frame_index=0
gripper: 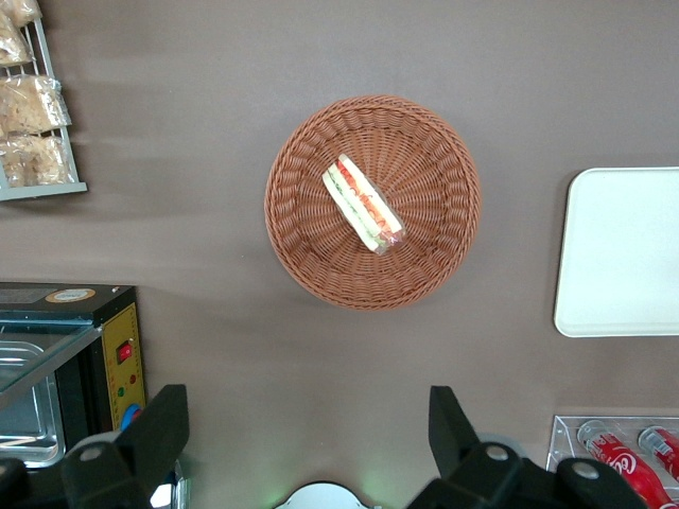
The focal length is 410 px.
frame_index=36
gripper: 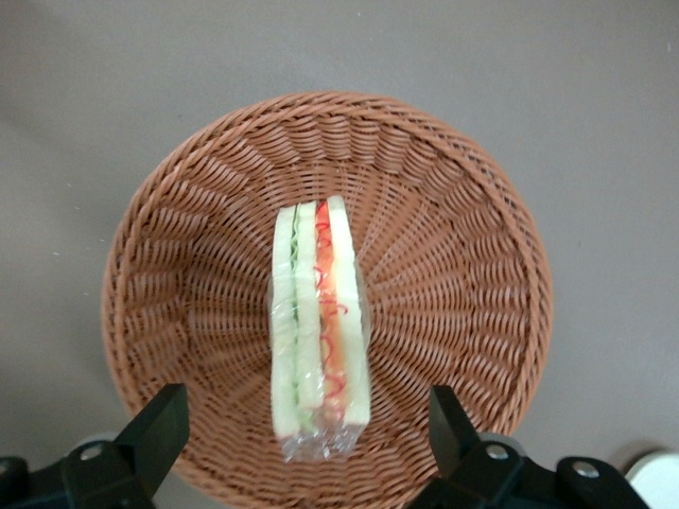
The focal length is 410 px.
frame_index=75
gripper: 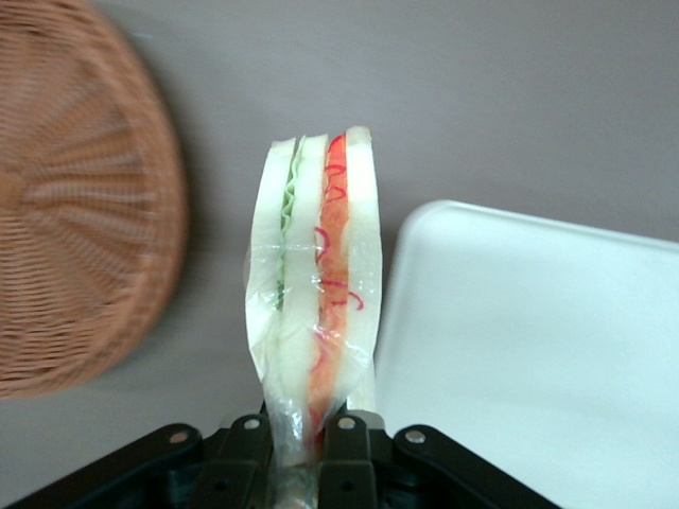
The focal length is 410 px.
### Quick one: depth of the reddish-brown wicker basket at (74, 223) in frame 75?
approx. 0.303 meters

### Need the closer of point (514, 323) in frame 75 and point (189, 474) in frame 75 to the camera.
point (189, 474) in frame 75

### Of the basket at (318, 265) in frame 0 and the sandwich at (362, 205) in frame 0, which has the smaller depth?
the sandwich

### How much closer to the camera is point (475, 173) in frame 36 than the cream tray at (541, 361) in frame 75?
0.079 meters

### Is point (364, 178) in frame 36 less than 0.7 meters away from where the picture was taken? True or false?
true

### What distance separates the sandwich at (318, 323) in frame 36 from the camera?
approx. 0.222 meters

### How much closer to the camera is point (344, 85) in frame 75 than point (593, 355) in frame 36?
0.046 meters

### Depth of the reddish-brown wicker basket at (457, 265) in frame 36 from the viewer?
approx. 0.307 meters

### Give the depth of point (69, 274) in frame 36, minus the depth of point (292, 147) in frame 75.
0.128 meters

